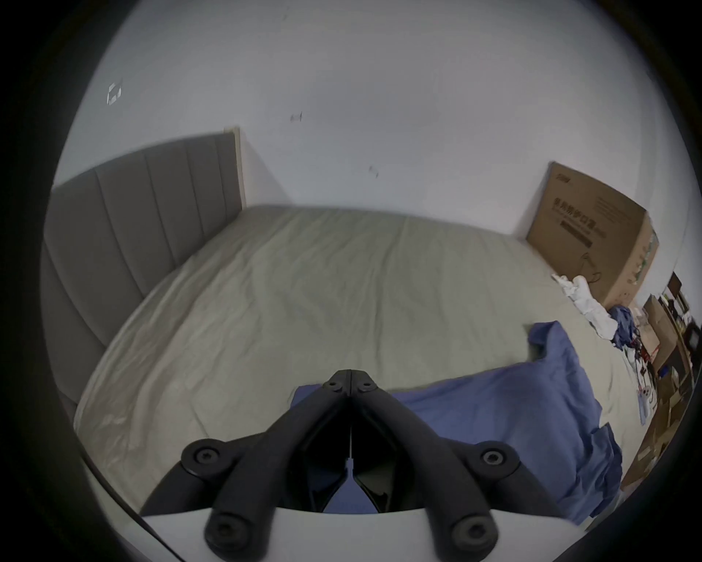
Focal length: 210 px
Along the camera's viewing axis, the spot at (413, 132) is 0.662 metres out.
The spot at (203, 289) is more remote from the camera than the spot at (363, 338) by 0.057 metres.
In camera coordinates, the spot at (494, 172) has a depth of 0.712 metres.
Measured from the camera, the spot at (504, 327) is 0.361 metres away.
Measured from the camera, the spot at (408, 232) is 0.676 metres away.
